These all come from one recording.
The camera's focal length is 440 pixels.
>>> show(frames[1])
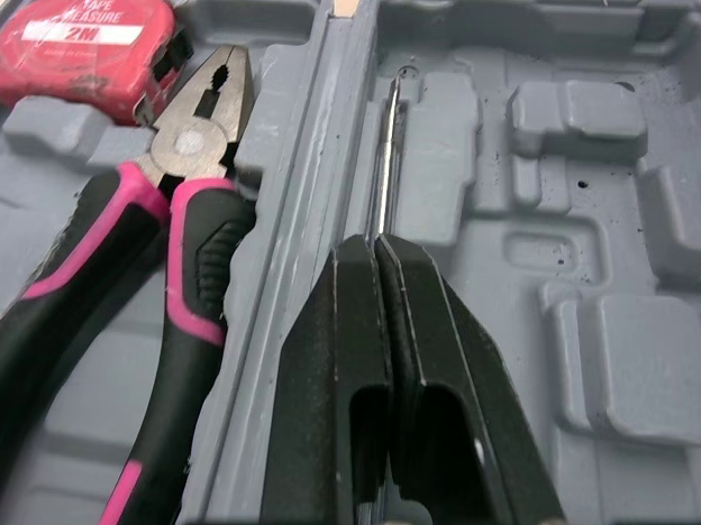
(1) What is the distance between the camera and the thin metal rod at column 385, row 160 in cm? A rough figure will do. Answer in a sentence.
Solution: I'd estimate 12 cm.
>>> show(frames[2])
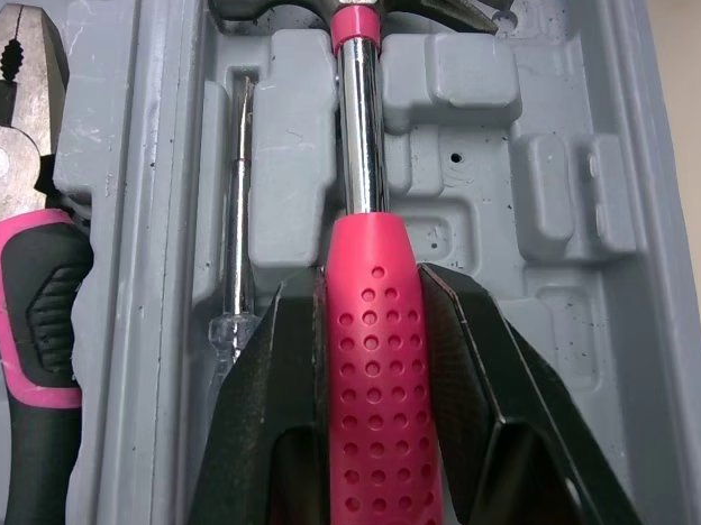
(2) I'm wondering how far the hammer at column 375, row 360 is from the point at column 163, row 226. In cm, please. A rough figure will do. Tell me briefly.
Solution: Best guess: 5 cm.
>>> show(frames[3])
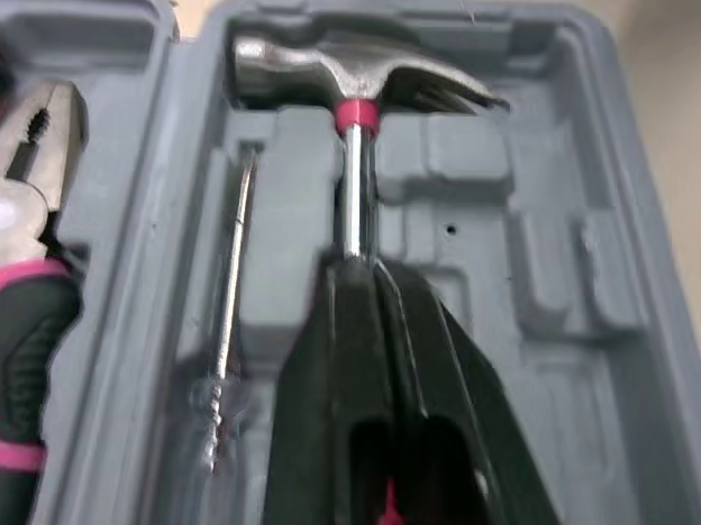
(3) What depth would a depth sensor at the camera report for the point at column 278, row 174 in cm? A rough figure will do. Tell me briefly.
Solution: Approximately 11 cm.
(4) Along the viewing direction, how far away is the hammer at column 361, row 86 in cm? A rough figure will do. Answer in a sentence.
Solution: I'd estimate 11 cm.
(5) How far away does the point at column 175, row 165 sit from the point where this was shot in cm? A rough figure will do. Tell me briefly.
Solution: Depth: 10 cm.
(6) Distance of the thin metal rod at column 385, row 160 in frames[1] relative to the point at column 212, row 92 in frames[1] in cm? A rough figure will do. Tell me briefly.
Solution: Looks like 6 cm.
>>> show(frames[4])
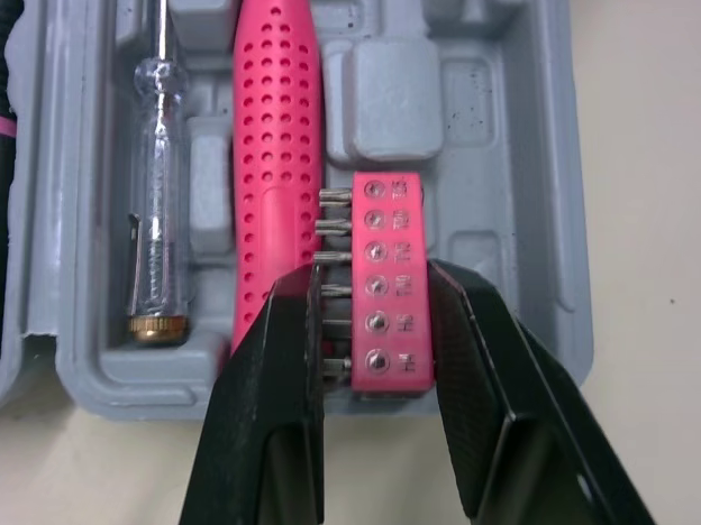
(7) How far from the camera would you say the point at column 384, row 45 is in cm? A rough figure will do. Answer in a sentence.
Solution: It's 10 cm away.
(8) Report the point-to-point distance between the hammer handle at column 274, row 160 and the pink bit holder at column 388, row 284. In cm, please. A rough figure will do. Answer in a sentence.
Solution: They're about 4 cm apart.
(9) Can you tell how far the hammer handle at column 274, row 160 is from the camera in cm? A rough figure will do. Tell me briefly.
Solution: 10 cm from the camera.
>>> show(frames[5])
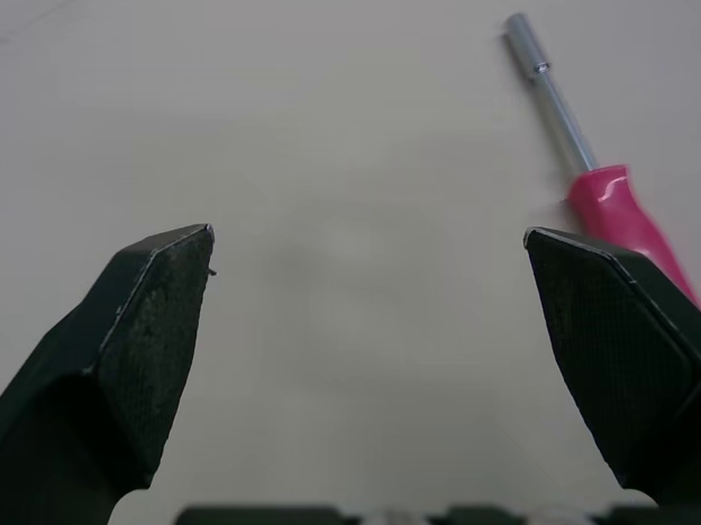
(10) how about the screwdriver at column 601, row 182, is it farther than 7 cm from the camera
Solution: yes
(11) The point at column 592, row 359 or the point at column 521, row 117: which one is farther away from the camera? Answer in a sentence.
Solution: I'd go with the point at column 521, row 117.
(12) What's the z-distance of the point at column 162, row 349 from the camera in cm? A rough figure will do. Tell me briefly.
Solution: Approximately 7 cm.
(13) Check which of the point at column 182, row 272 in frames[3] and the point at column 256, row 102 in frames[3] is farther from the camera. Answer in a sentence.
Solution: The point at column 256, row 102 in frames[3] is the more distant one.
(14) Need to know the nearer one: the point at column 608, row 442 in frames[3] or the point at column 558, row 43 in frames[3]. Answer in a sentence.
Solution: That would be the point at column 608, row 442 in frames[3].
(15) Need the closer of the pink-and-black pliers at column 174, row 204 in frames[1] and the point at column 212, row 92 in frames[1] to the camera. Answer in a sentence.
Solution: It's the pink-and-black pliers at column 174, row 204 in frames[1].
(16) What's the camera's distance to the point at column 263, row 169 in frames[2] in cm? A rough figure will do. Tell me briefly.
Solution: Maybe 10 cm.
